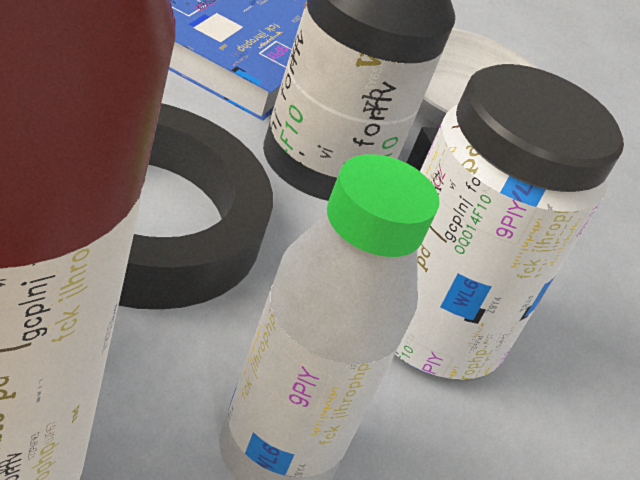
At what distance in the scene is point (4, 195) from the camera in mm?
171

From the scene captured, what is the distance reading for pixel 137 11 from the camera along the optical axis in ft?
0.566

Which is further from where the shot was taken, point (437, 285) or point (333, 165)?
point (333, 165)

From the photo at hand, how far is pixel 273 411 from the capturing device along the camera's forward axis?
1.035ft

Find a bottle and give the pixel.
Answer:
(330, 325)

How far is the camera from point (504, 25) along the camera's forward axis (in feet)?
2.224

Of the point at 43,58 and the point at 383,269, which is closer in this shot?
the point at 43,58

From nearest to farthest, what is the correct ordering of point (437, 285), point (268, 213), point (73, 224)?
1. point (73, 224)
2. point (437, 285)
3. point (268, 213)

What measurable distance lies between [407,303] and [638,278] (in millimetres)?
250

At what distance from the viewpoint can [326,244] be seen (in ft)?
0.930

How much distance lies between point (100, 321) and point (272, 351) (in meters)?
0.093

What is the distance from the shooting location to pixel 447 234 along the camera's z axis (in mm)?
362

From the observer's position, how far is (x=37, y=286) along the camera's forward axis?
191mm

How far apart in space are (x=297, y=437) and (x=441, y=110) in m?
0.252

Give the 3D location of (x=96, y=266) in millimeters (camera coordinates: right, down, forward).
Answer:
(-46, 5, 202)

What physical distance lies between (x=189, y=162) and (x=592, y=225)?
0.725ft

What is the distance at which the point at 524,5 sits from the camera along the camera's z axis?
71.2cm

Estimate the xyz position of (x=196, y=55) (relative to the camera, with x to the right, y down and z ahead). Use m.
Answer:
(-0.064, -0.096, 0.510)
